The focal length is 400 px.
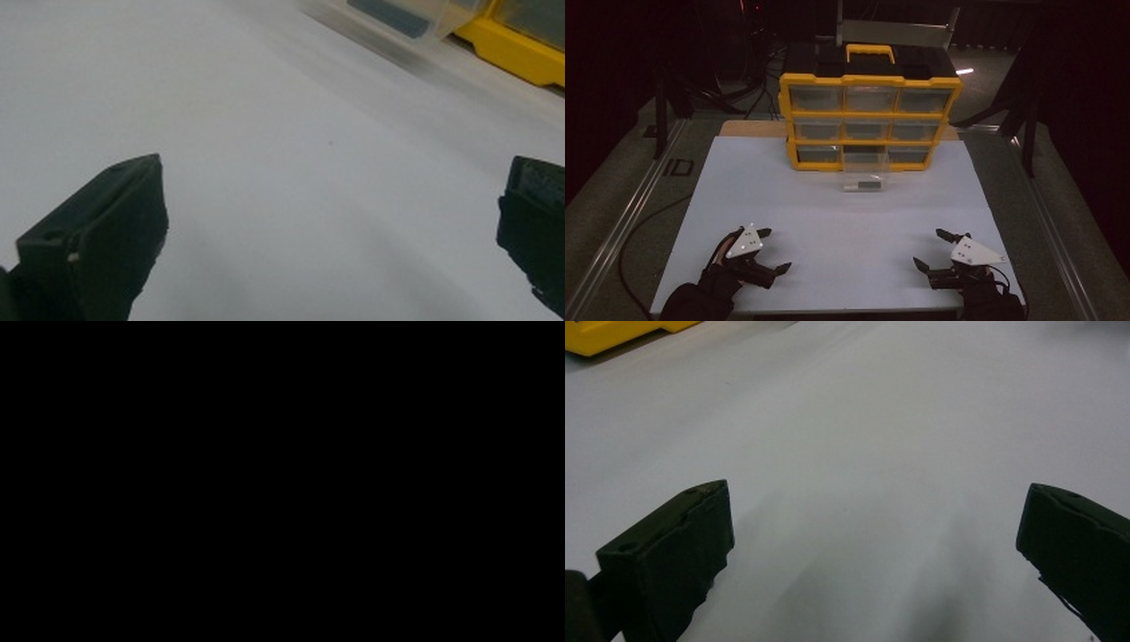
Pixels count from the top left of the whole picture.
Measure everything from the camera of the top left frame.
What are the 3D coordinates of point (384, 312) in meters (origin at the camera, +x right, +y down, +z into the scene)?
(0.041, 0.061, 0.158)

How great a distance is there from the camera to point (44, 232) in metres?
0.06

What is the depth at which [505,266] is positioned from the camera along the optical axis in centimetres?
17.9

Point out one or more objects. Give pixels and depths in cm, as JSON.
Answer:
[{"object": "dark block", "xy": [389, 13], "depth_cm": 27.0}]

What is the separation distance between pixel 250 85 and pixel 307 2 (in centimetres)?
13.6

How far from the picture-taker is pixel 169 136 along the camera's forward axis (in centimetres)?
21.3

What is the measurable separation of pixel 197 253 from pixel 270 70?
0.14 m

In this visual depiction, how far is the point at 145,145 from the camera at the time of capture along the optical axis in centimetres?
20.7

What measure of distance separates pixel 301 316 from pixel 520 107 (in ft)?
0.71

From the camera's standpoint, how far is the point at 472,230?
0.19m

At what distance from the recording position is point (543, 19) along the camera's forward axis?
27.7 cm

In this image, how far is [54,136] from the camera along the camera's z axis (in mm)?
205

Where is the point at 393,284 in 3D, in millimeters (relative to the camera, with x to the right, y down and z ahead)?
(47, 52, 167)

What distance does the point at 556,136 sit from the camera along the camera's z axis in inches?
9.88

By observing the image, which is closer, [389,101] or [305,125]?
[305,125]

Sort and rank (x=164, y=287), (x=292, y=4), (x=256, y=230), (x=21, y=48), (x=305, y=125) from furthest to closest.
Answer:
(x=292, y=4) > (x=21, y=48) > (x=305, y=125) > (x=256, y=230) > (x=164, y=287)

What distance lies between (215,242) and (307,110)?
10.5 cm

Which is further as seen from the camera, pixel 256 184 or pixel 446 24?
pixel 446 24
